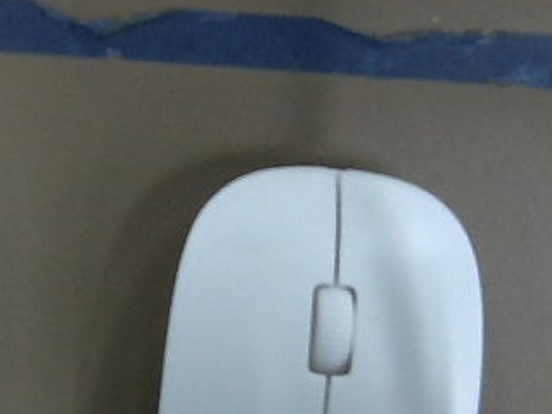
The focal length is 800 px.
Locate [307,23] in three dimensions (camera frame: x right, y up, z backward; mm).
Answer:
(6, 34, -153)

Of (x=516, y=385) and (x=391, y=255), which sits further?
(x=516, y=385)

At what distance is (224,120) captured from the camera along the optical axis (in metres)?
0.154

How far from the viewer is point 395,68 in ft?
0.513

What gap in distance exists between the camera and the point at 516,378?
0.554 ft

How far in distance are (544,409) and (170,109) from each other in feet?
0.322

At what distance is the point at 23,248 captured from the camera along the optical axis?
15.3 cm

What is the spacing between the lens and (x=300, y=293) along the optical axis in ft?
0.455

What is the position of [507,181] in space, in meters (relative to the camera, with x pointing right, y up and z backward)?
(0.045, 0.005, -0.162)

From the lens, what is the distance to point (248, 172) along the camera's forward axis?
6.14 inches

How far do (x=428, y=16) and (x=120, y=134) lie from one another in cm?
6.1

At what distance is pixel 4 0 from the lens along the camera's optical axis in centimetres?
14.6

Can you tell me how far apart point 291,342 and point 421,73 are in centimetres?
5.7

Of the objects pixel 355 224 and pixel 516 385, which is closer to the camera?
pixel 355 224

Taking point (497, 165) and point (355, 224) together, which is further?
point (497, 165)

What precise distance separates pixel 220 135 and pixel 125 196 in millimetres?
22

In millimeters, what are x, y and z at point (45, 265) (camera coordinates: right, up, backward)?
(-45, -11, -154)

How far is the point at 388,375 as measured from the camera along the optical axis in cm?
14.1

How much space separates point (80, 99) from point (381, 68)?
0.187ft

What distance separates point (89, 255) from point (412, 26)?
75 millimetres

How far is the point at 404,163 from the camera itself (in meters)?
0.159
